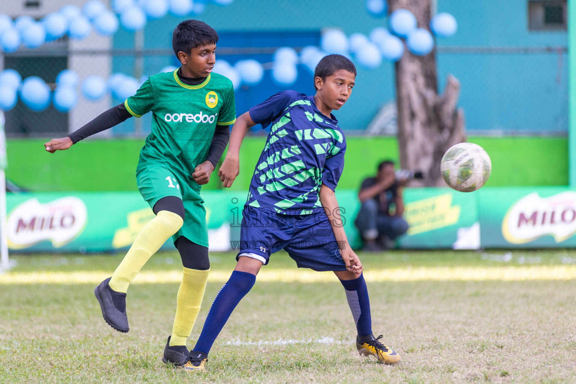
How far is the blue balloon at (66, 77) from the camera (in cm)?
2007.0
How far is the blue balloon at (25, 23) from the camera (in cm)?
1912.5
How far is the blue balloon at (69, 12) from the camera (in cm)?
1984.4
